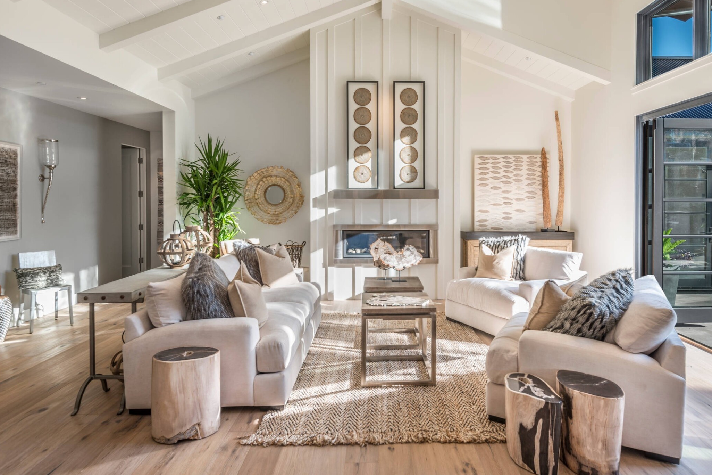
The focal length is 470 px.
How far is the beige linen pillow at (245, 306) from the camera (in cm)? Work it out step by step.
Opposite edges: (244, 282), (258, 328)
Physical size: about 30.3 cm
Size in the image = sqrt((258 - 244)^2 + (328 - 282)^2) = 48 px
Distance from the camera = focal length * physical size / size in the image = 470 * 30.3 / 48 = 296.7 cm
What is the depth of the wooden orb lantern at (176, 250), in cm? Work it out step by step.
Opposite edges: (187, 239), (165, 264)
Physical size: about 26.9 cm
Size in the image = sqrt((187 - 165)^2 + (264 - 239)^2) = 33 px
Distance from the camera = focal length * physical size / size in the image = 470 * 26.9 / 33 = 383.1 cm
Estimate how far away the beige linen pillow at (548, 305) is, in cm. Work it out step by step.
Opposite edges: (558, 286), (523, 331)
Physical size: about 33.5 cm
Size in the image = sqrt((558 - 523)^2 + (331 - 286)^2) = 57 px
Distance from the camera = focal length * physical size / size in the image = 470 * 33.5 / 57 = 276.2 cm
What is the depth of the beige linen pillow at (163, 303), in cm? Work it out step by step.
Opposite edges: (185, 273), (154, 326)
Physical size: about 36.7 cm
Size in the image = sqrt((185 - 154)^2 + (326 - 273)^2) = 61 px
Distance from the camera = focal length * physical size / size in the image = 470 * 36.7 / 61 = 282.8 cm
